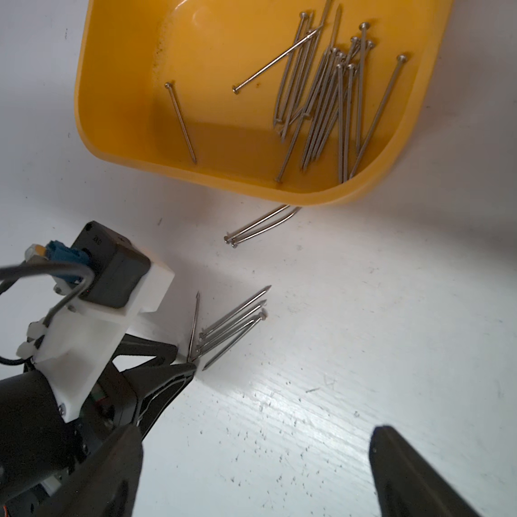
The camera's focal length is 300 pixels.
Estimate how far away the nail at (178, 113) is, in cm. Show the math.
Real span ≈ 7.4 cm
Edges: (167, 82), (196, 161)
Apparent span = √((196 − 167)² + (161 − 82)²) = 84 px
Depth = focal length × real span ÷ apparent span = 300 × 7.4 ÷ 84 = 26.4 cm
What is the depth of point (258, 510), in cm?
23.5
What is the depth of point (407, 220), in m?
0.190
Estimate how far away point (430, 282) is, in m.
0.185
